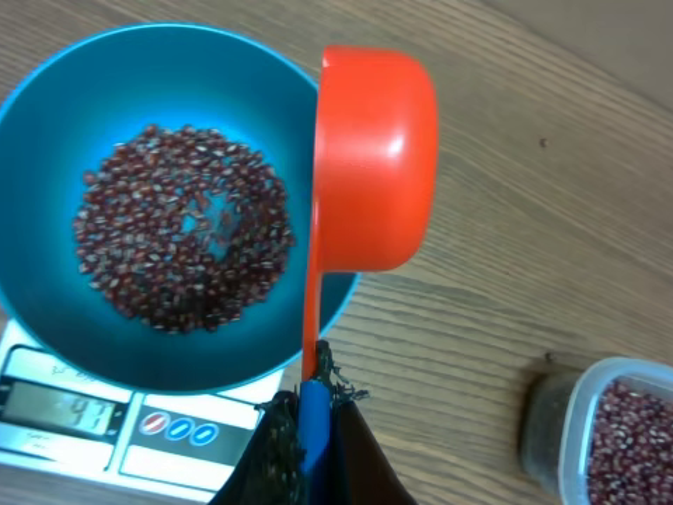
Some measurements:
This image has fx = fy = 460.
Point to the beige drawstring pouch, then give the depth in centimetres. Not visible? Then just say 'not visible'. not visible
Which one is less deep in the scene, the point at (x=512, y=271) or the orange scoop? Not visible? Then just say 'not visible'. The orange scoop.
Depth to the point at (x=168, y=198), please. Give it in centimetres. ~25.1 centimeters.
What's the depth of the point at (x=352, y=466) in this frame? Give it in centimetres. ~6.3 centimeters.
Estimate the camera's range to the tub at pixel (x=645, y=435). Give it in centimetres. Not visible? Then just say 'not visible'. ~34.6 centimeters.
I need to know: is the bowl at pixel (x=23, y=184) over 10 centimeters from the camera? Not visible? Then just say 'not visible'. Yes.
